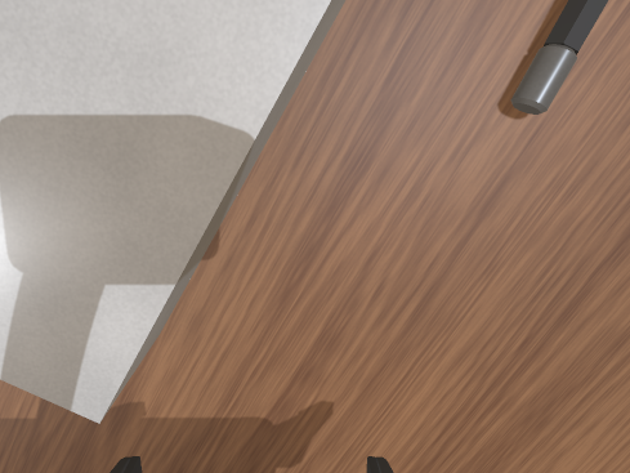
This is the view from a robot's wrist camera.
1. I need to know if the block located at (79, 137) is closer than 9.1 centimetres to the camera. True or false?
True
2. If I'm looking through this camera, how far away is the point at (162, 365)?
11.5 centimetres
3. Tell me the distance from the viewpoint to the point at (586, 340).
12.3 centimetres
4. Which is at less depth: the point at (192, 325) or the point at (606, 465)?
The point at (192, 325)
